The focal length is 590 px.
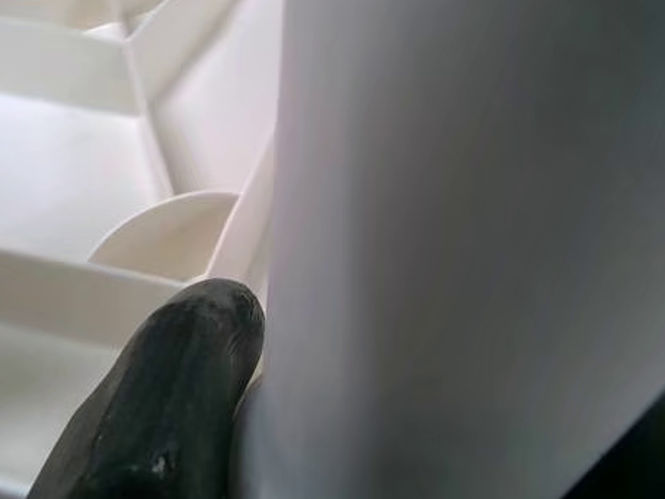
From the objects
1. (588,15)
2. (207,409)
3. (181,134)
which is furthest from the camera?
(181,134)

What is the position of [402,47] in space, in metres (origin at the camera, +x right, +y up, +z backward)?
(0.006, 0.017, -0.048)

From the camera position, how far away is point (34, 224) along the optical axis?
206mm

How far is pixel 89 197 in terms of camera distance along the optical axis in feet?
0.728

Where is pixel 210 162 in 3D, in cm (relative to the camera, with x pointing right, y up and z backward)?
(-5.1, 3.7, -24.6)

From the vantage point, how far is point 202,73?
0.298 m

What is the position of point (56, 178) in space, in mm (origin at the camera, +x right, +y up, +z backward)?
(-109, 28, -230)

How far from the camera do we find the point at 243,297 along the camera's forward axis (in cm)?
8.4

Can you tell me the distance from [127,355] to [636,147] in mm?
58

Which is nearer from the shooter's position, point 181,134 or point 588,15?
point 588,15

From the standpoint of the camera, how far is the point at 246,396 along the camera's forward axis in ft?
0.229

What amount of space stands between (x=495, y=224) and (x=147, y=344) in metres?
0.043

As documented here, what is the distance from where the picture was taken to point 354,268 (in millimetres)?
59

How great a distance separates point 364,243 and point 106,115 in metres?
0.241

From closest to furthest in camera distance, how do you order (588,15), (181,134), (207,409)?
1. (588,15)
2. (207,409)
3. (181,134)

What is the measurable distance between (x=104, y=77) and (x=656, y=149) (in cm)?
26.0

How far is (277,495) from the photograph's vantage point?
64 mm

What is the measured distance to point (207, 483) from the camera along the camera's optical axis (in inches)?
2.45

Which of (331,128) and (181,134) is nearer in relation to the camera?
(331,128)

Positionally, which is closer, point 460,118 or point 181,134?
point 460,118

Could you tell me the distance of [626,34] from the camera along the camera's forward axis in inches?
1.74

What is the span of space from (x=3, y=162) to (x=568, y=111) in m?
0.239
